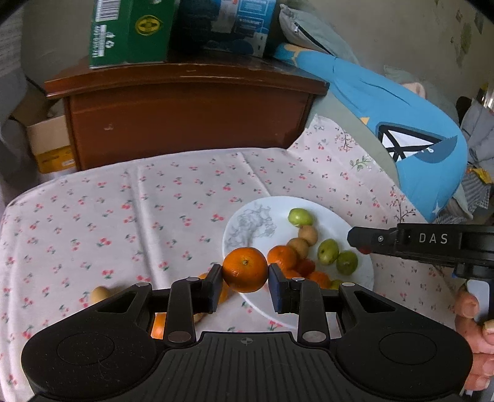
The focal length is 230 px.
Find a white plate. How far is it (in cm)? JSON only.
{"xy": [261, 225], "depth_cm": 31.0}
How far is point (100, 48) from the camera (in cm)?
20.1
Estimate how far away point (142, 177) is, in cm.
33.1
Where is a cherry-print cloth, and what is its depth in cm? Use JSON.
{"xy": [115, 226], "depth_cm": 26.2}
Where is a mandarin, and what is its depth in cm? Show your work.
Position in the image: (244, 271)
Edge pixels: (245, 247), (245, 292)
Size in pixels = 292 - 247 = 45 px
Real size ~ 3.0 cm
Depth = focal length * real size / size in pixels = 230 * 3.0 / 45 = 15.3 cm
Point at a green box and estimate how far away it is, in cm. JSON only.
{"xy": [129, 31], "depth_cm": 20.1}
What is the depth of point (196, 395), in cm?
3.9
